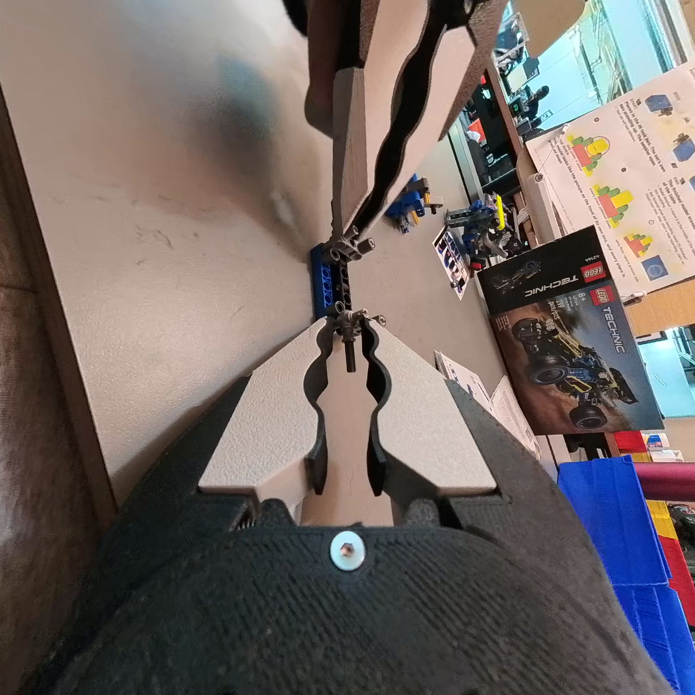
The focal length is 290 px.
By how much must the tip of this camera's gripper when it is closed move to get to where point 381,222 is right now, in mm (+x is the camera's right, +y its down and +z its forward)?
(29, -94, 99)

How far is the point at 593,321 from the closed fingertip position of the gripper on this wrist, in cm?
37.1

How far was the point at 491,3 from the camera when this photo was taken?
0.437ft

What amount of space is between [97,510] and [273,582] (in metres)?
0.072

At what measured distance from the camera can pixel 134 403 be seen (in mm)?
92

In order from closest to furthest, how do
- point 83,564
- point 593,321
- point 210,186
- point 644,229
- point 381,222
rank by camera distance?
1. point 83,564
2. point 210,186
3. point 381,222
4. point 593,321
5. point 644,229

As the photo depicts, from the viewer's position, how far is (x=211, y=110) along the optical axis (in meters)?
0.144

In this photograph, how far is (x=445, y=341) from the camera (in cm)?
29.2

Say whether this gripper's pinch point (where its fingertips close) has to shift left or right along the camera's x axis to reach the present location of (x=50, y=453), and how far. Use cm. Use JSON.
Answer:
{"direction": "left", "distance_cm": 8.4}

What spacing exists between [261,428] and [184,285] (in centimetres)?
7.1

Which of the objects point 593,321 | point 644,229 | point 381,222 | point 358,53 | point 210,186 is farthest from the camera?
point 644,229

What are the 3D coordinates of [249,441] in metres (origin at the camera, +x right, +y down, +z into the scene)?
(-0.025, 0.023, 0.073)

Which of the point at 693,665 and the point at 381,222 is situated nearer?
the point at 381,222

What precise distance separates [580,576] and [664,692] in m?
0.013

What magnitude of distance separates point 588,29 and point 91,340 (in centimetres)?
713.8

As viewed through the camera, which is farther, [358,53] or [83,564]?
[358,53]

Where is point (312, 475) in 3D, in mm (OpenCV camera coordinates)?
(-9, 32, 73)

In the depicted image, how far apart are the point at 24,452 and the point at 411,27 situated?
0.642 ft

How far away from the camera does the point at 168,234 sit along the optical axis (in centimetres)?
11.3

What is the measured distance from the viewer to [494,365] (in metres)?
0.396

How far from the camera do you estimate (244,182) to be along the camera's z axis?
0.148 m

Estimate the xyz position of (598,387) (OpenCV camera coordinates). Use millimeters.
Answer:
(322, 51, 374)

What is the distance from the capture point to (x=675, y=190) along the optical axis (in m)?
0.415

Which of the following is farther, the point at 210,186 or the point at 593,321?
the point at 593,321

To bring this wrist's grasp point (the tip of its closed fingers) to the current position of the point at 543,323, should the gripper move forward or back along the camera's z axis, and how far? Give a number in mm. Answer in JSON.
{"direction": "forward", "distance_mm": 240}

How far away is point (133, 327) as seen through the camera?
97mm

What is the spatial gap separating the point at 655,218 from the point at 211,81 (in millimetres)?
582
